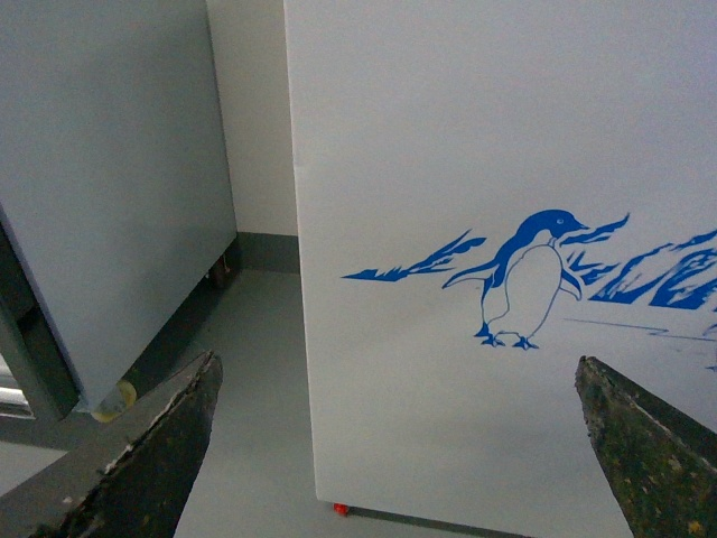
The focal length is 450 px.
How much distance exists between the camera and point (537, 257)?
30.8 cm

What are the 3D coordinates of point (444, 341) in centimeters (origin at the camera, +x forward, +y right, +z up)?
(36.4, 7.0, -5.3)

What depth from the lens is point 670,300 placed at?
30.8cm

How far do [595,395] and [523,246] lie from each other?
22.7cm

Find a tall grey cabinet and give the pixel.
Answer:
[101,169]

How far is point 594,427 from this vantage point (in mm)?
92

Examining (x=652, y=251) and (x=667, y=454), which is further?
(x=652, y=251)

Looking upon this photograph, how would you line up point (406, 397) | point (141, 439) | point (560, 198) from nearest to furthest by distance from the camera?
point (141, 439)
point (560, 198)
point (406, 397)

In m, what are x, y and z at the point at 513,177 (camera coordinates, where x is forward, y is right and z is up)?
(0.283, 0.099, 0.062)

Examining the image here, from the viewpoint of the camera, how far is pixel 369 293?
13.64 inches

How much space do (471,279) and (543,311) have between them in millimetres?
60

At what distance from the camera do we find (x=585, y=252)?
30.0 cm

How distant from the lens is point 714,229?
0.28 m

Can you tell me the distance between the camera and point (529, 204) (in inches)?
11.40

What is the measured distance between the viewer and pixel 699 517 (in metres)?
0.07

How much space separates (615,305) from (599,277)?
0.091ft

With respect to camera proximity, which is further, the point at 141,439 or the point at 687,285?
the point at 687,285

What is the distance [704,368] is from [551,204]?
0.612 feet
